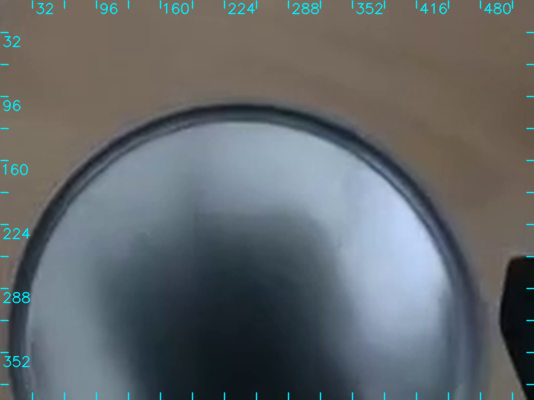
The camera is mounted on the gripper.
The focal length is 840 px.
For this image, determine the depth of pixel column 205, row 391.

11.9 cm.

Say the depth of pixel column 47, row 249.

12.1 cm.

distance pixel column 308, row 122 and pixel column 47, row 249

4.3 cm.

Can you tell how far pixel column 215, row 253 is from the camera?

12.2 cm.

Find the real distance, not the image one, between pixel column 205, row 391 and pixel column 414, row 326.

3.1 cm.

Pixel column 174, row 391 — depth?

11.9 cm.

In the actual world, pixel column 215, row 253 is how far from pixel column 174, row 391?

2.0 cm.

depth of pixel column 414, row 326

12.3 cm.

